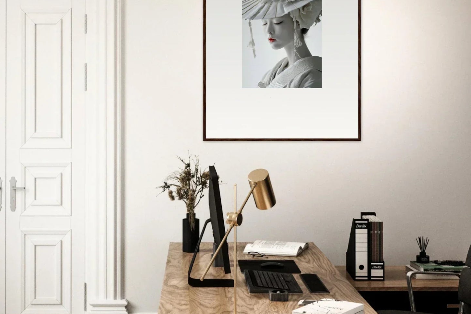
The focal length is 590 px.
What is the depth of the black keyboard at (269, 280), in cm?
257.2
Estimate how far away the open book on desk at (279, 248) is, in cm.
323.2
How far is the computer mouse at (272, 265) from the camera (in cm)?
291.0
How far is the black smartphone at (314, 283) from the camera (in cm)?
256.8
